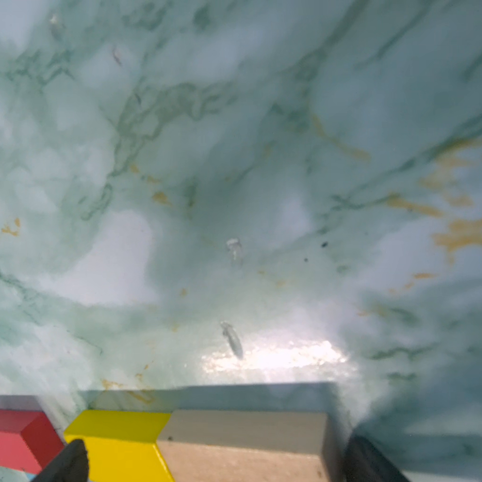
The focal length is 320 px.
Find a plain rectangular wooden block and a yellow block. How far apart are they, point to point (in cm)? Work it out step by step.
Plain rectangular wooden block: at (257, 464), depth ≈ 9.4 cm
Yellow block: at (118, 434), depth ≈ 12.4 cm
Difference across the image ≈ 5.0 cm
Depth difference = 12.4 - 9.4 = 3.0 cm
Total distance = √(difference across the image² + depth difference²) = √(5.0² + 3.0²) = 5.8 cm
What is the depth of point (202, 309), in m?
0.099
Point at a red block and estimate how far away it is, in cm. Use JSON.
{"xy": [21, 442], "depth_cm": 16.4}
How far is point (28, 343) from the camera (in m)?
0.151
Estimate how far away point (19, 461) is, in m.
0.176
